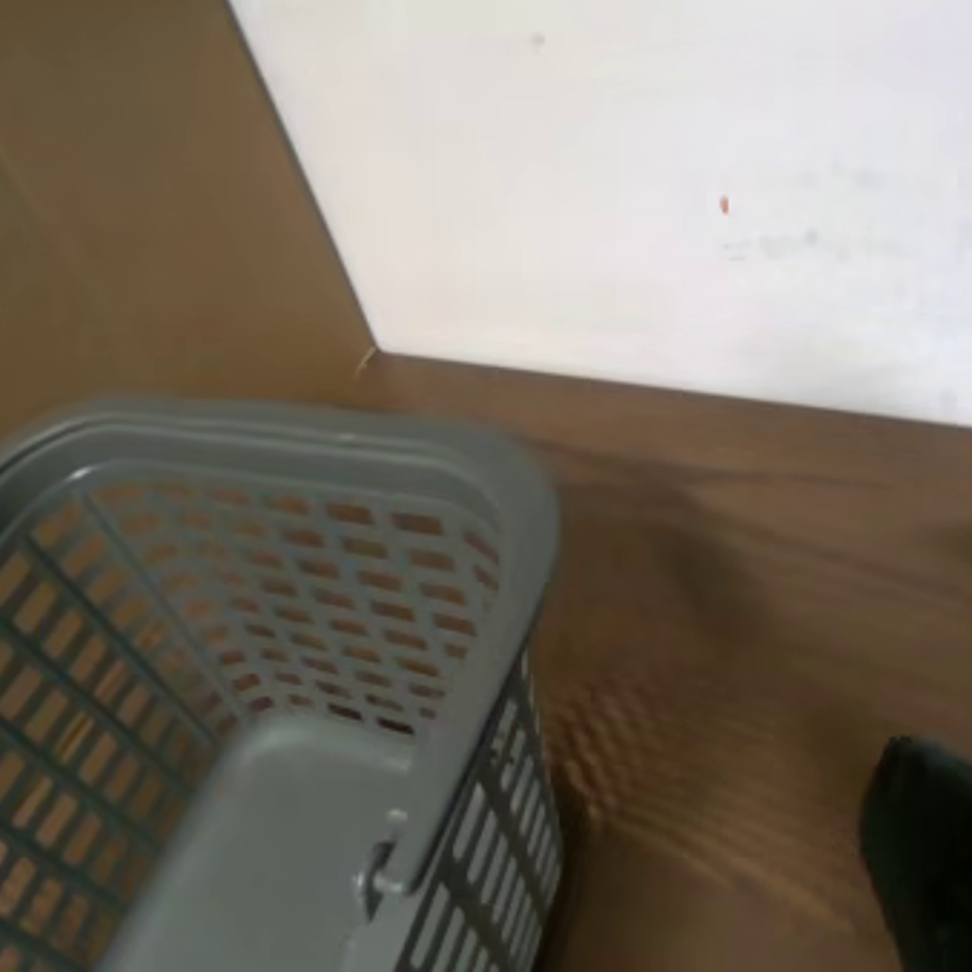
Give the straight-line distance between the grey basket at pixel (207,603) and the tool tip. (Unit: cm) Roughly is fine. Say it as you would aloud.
forty-five centimetres
